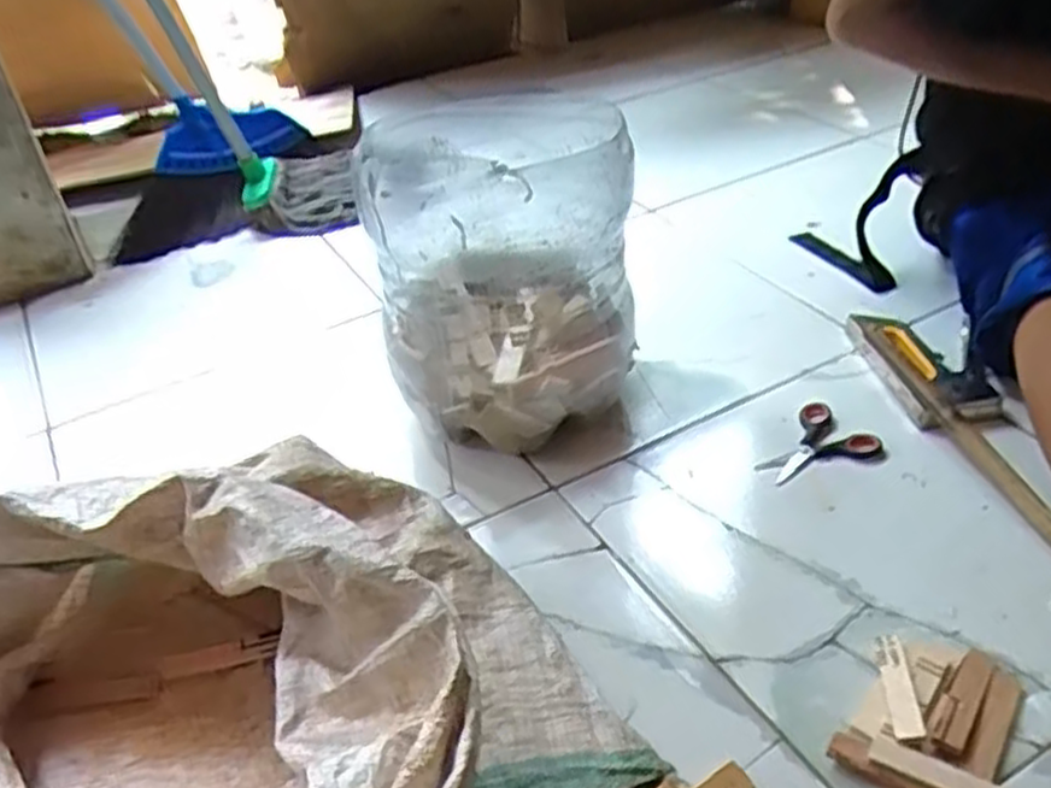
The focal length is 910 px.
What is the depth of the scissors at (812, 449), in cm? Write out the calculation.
Edge pixels: (755, 469), (879, 438)
True size across the view ≈ 12.0 cm
Apparent size = √((879 − 755)² + (469 − 438)²) = 128 px
Depth = focal length × true size ÷ apparent size = 910 × 12.0 ÷ 128 = 85.3 cm
